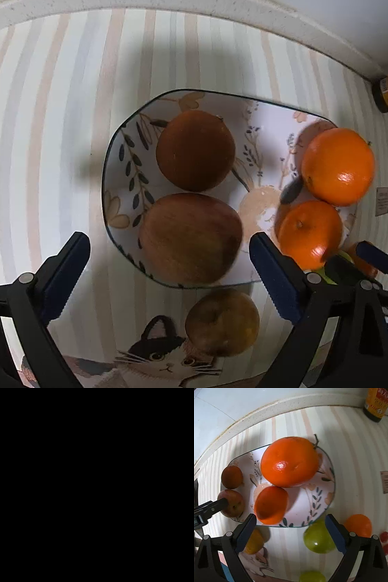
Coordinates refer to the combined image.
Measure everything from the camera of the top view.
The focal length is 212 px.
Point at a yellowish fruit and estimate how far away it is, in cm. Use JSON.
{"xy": [222, 322], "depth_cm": 12.6}
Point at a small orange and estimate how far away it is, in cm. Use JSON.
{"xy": [310, 233], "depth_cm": 13.3}
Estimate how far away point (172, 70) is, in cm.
18.5
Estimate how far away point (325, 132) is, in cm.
15.0
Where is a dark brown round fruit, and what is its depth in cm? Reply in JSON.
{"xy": [197, 150], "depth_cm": 12.6}
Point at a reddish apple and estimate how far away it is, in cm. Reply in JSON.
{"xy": [190, 238], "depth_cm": 10.9}
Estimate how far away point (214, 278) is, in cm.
11.2
